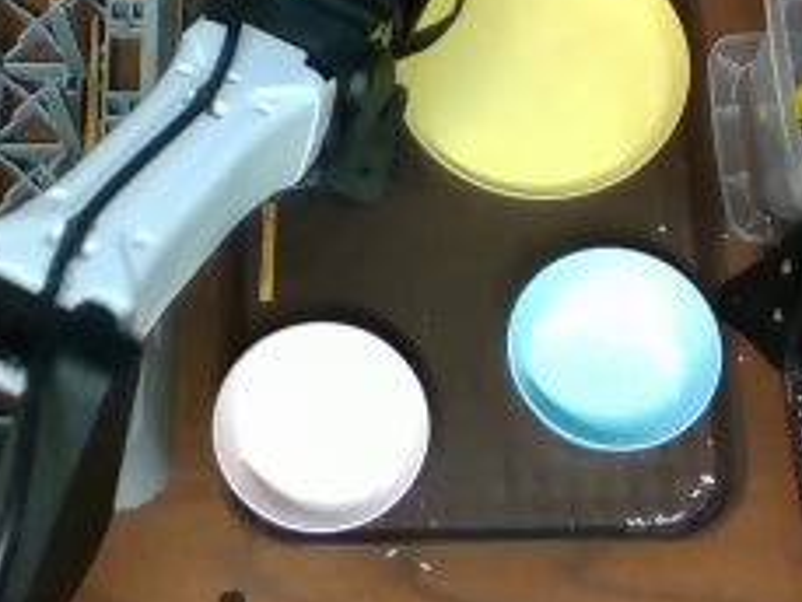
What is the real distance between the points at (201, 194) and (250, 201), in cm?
5.9
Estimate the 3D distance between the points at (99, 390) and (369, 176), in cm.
36.8
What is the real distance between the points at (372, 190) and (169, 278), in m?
0.280
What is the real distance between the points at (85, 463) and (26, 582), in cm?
4.4
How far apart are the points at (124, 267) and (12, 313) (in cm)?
4.0
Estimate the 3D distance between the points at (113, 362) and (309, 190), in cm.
35.5
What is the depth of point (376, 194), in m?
0.831
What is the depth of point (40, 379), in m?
0.490
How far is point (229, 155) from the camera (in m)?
0.582
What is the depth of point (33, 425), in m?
0.494
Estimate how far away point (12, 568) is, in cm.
50.8
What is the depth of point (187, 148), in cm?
57.5
